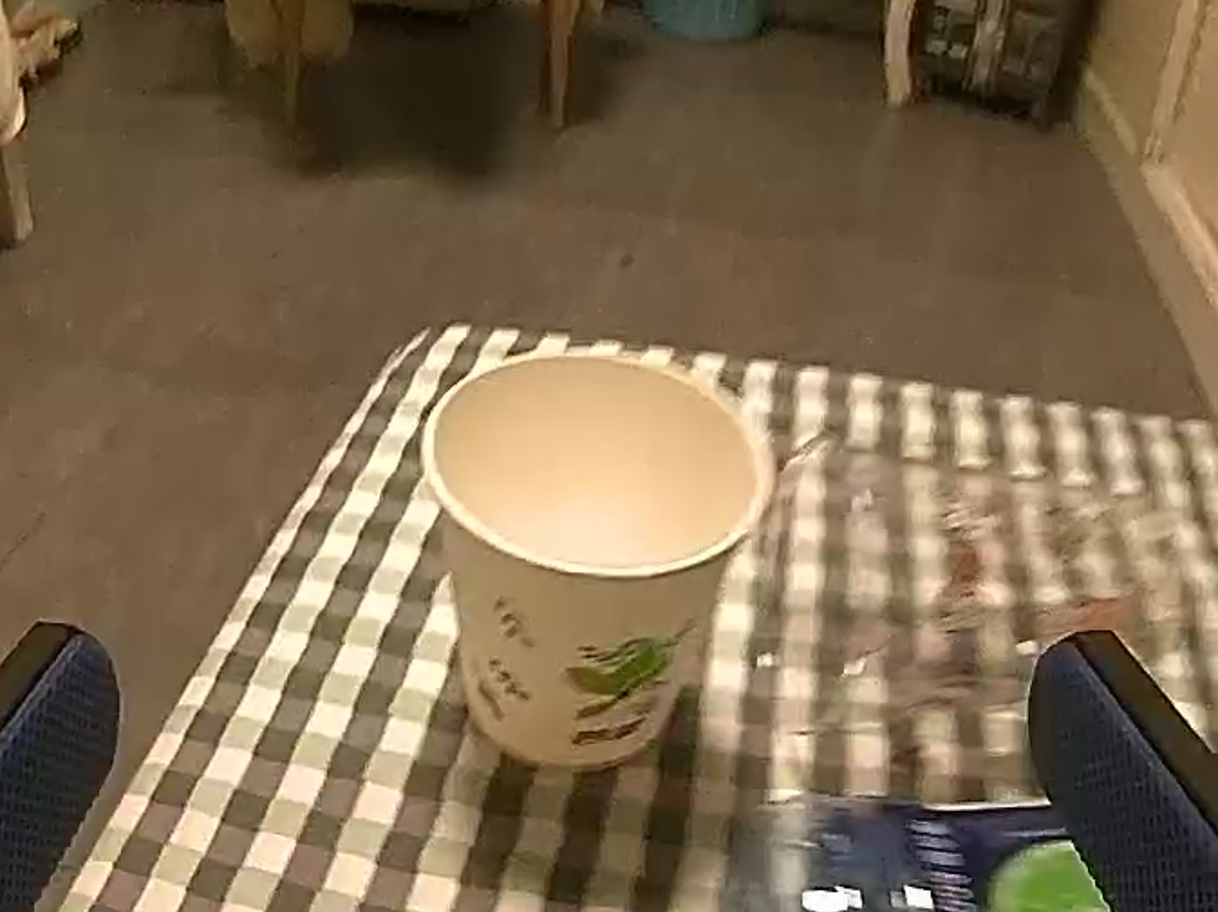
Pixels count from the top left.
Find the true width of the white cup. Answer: Approximately 2.4 inches
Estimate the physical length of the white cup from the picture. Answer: Approximately 3.6 inches
